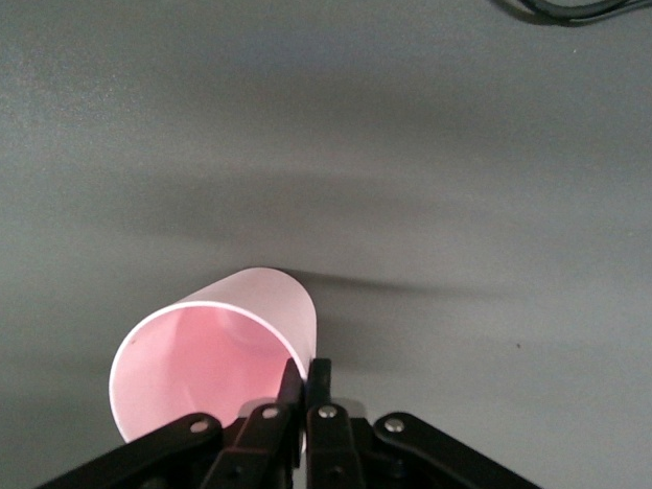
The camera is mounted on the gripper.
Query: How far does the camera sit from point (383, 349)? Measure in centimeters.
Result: Approximately 22.6 cm.
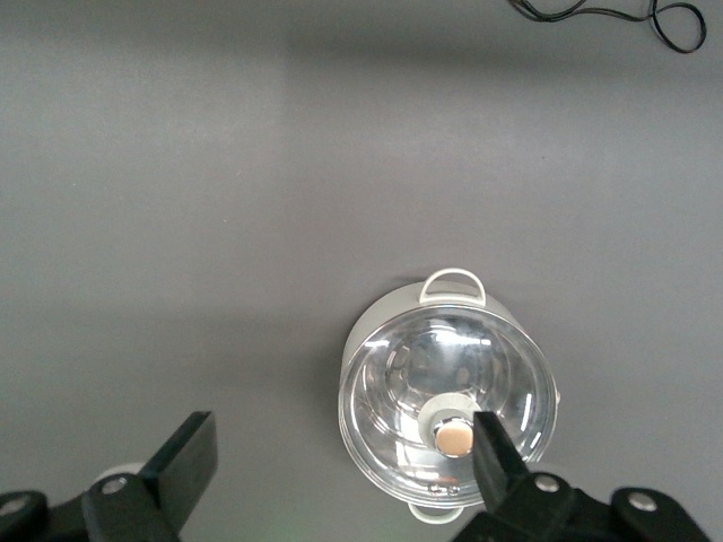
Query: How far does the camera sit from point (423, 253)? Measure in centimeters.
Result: Approximately 58.1 cm.
